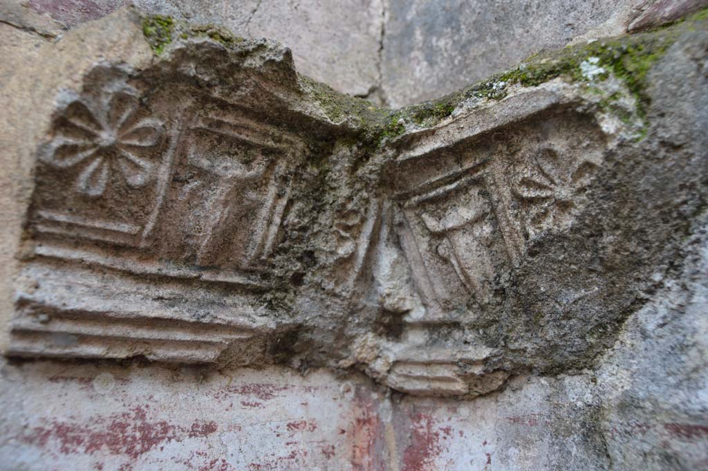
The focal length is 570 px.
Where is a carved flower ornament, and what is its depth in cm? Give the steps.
Pixel: (105, 142)
Opposite edges: (42, 147), (163, 133)
Size in pixels = √((163 − 42)² + (147 − 133)²) = 122 px
Real size ≈ 7.2 cm
Depth = focal length × real size ÷ size in pixels = 570 × 7.2 ÷ 122 = 33.6 cm
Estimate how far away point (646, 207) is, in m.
0.34
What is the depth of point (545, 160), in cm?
36.7
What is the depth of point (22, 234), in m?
0.32
